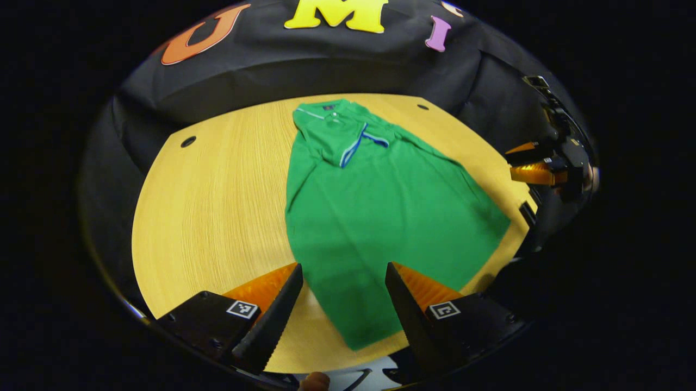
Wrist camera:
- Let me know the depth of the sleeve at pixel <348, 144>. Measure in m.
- Roughly 0.303 m.
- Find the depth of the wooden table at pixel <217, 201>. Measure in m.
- The camera is 0.225 m from the wooden table at pixel <217, 201>.
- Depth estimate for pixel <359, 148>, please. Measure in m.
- It's about 0.315 m away.
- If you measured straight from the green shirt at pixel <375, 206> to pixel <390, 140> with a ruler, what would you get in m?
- About 0.183 m apart.
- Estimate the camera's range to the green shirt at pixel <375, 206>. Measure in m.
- It's 0.243 m away.
